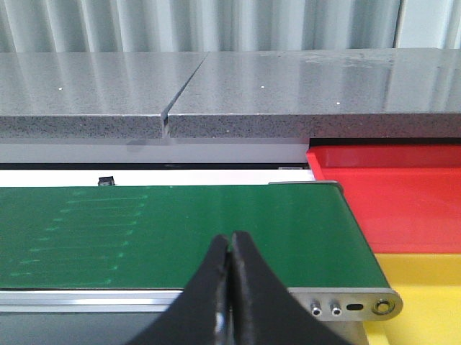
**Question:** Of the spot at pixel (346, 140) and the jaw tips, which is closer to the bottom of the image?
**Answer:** the jaw tips

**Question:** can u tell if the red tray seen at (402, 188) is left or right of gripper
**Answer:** right

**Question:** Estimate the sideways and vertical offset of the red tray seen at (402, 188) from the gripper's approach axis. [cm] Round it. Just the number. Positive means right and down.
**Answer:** (24, 14)

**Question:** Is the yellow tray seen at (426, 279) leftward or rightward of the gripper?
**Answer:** right

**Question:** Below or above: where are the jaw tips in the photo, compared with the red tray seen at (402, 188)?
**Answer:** below

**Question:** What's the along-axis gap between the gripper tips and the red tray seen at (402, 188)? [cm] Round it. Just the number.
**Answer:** 36

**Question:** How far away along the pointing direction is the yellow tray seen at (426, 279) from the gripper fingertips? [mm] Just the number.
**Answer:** 178

